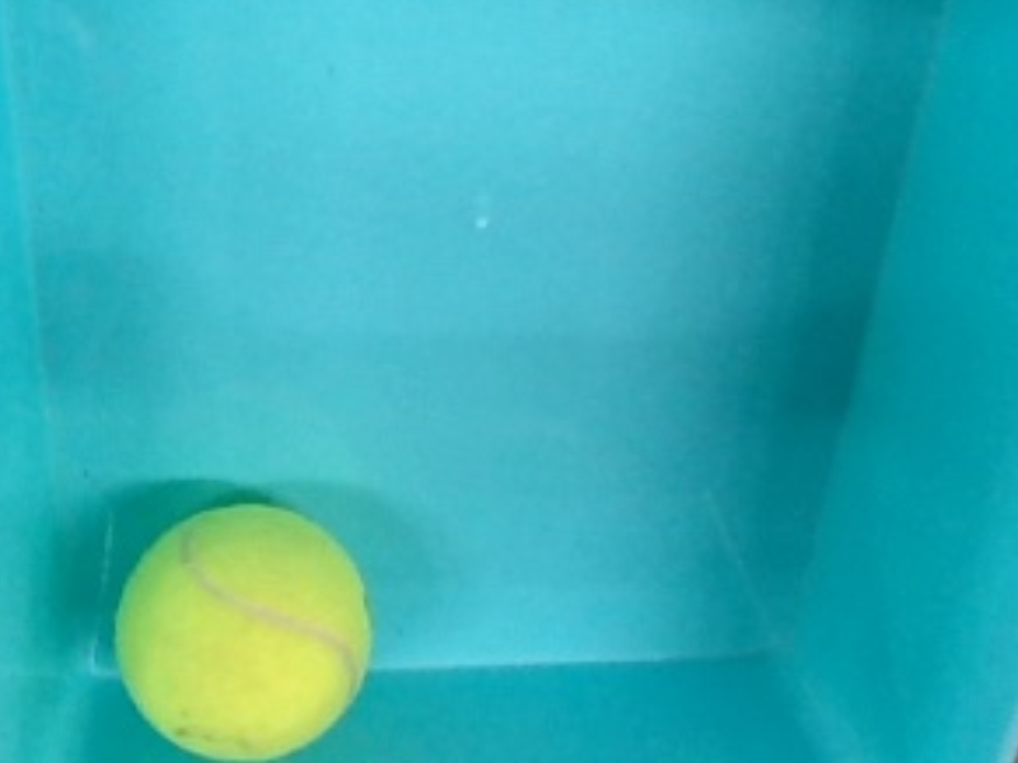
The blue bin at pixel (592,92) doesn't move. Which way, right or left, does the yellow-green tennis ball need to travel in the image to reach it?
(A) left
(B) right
(B) right
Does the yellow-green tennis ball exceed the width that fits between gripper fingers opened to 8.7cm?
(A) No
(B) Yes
(A) No
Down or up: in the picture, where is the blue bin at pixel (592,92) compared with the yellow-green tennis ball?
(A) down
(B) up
(B) up
